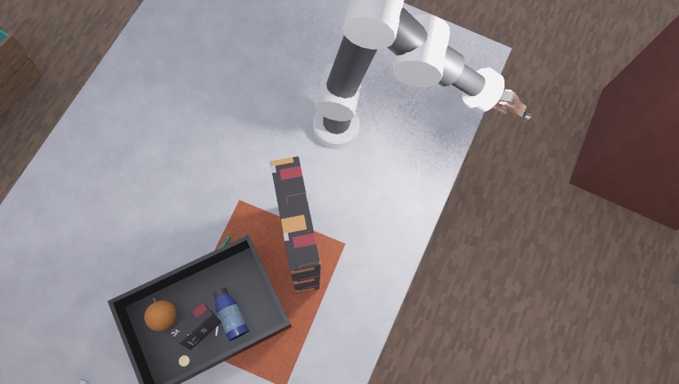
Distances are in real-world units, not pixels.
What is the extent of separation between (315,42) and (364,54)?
47.4 centimetres

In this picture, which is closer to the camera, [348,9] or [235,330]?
[348,9]

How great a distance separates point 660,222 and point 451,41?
137.9cm

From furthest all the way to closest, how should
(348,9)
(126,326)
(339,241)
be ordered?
(339,241) → (126,326) → (348,9)

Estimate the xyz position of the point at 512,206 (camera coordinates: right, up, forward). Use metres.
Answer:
(0.690, -0.056, 2.215)

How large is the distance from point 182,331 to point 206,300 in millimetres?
140

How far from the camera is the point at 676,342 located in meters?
2.078

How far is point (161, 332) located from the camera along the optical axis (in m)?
1.141

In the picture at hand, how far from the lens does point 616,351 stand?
205.9 centimetres

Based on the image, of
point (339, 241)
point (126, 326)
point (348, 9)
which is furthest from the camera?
point (339, 241)

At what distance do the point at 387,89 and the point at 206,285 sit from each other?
0.617m

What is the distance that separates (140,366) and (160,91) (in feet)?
2.043

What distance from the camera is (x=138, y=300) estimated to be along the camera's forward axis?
1.159 meters

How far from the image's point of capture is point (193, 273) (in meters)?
1.171

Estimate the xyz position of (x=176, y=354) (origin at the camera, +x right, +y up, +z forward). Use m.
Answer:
(-0.331, -0.331, 1.129)

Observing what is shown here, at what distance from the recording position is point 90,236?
47.20 inches

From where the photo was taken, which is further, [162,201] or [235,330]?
[162,201]

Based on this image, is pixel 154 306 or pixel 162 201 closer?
pixel 154 306

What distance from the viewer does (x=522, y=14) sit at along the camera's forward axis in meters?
2.492

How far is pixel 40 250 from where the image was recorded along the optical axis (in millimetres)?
1185

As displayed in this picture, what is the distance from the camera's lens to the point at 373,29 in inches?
32.67

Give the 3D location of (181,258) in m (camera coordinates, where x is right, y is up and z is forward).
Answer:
(-0.339, -0.143, 1.192)

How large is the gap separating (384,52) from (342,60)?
425mm
